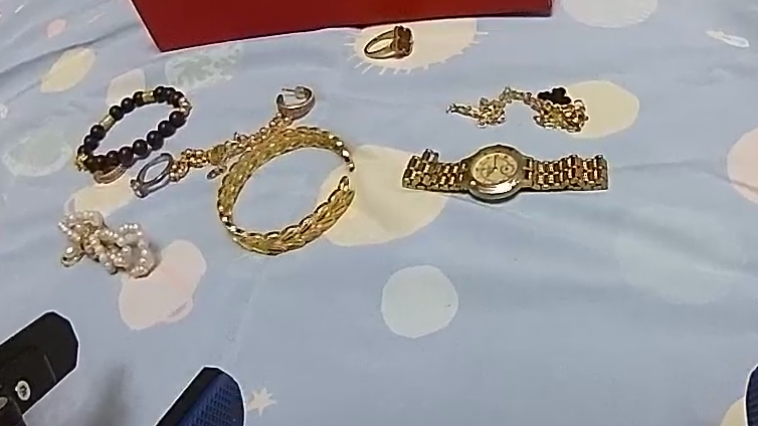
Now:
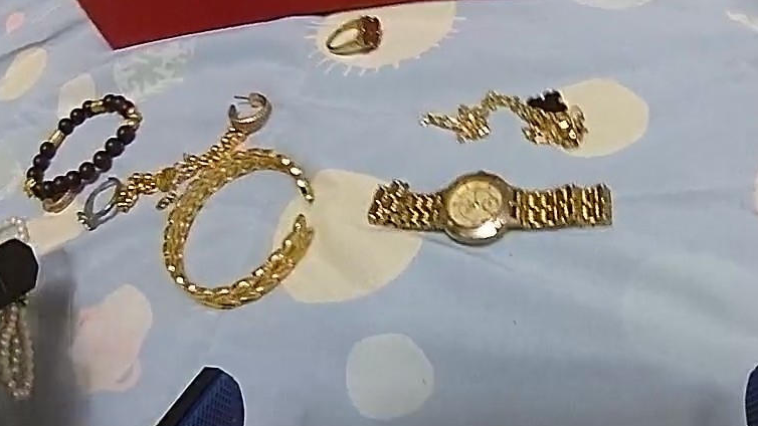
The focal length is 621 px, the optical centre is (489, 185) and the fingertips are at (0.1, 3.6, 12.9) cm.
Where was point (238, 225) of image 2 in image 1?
[284, 189]
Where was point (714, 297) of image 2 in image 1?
[691, 240]
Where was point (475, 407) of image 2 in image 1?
[489, 324]
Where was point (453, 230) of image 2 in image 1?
[476, 188]
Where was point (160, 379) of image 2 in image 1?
[210, 312]
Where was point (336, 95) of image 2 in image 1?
[372, 90]
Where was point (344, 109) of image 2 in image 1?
[379, 101]
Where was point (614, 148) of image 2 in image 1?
[610, 131]
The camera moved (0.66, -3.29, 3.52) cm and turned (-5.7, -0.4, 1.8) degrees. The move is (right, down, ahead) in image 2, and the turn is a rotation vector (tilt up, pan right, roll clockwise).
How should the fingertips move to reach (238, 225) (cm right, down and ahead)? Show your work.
In image 1: (284, 189)
Lens distortion: large, but it mostly cancels out here
Corrected for the turn = (284, 189) rotated by (5.7, 0.4, -1.8) degrees = (287, 134)
Shift in y = 134 - 225 = -91 px
Pixels from centre = 134 - 185 = -51 px
Depth = (focal length · move down - pixels from centre · move ahead) / shift = (621 · (-3.29) - (-51) · 3.52) / (-91) = (-2043.09 - (-179.52)) / (-91) = -1863.57 / (-91) = 20.5 cm
Right of the camera ≈ -8.8 cm
Down from the camera ≈ 1.4 cm
Offset = (right, down, depth) - fingertips = (-8.8, 1.4, 20.5) - (0.1, 3.6, 12.9) = (-8.9, -2.2, 7.6) cm
Between the fingers? no
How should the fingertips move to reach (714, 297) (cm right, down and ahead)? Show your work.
In image 1: (691, 240)
Lens distortion: small
Corrected for the turn = (691, 240) rotated by (5.7, 0.4, -1.8) degrees = (696, 172)
Shift in y = 172 - 297 = -125 px
Pixels from centre = 172 - 185 = -13 px
Depth = (focal length · move down - pixels from centre · move ahead) / shift = (621 · (-3.29) - (-13) · 3.52) / (-125) = (-2043.09 - (-45.76)) / (-125) = -1997.33 / (-125) = 16.0 cm
Right of the camera ≈ 6.1 cm
Down from the camera ≈ 3.1 cm
Offset = (right, down, depth) - fingertips = (6.1, 3.1, 16.0) - (0.1, 3.6, 12.9) = (6.0, -0.5, 3.1) cm
Between the fingers? no
